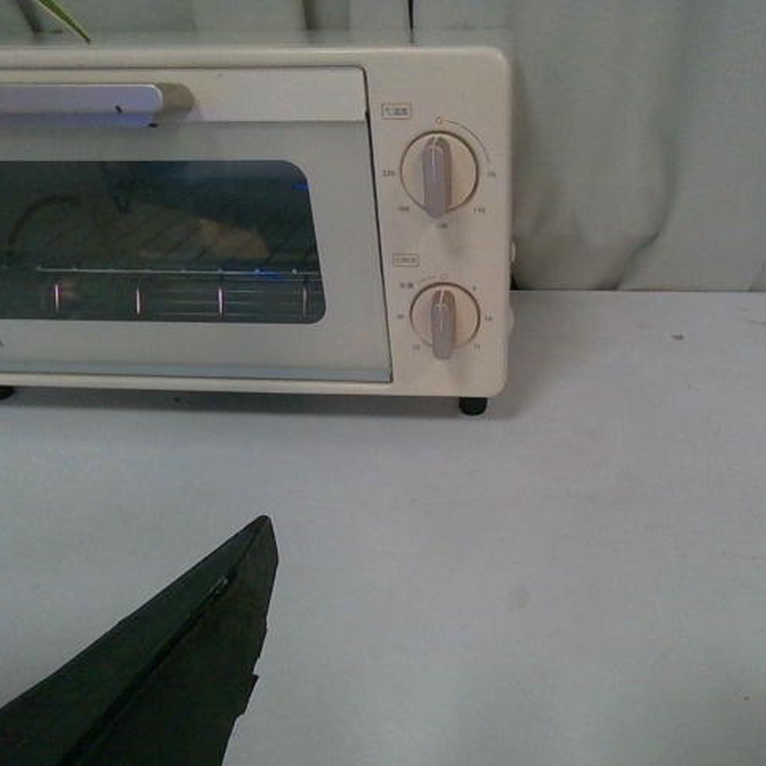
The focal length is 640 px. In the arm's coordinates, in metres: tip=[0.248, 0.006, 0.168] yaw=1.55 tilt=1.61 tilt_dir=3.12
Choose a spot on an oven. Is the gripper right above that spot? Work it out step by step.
Oven: at (441, 343)
Going straight down, the gripper lands: below the picture
Gap right in the picture ≈ -0.026 m
Gap up in the picture ≈ 0.218 m
Picture right, in the arm's axes = (cos(yaw), sin(yaw)) = (cos(1.55), sin(1.55)) = (0.021, 1.000)
Picture up, in the arm's axes = (-sin(yaw), cos(yaw)) = (-1.000, 0.021)
Move = gap right · picture right + gap up · picture up = -0.026 · (0.021, 1.000) + 0.218 · (-1.000, 0.021) = (-0.219, -0.021) m
Target = tip + move = (0.248, 0.006) + (-0.219, -0.021) = (0.029, -0.015) m
Distance to move = √((-0.219)² + (-0.021)²) = 0.220 m
Lined up (within 0.02 m)? 0.220 ≥ 0.02, so no
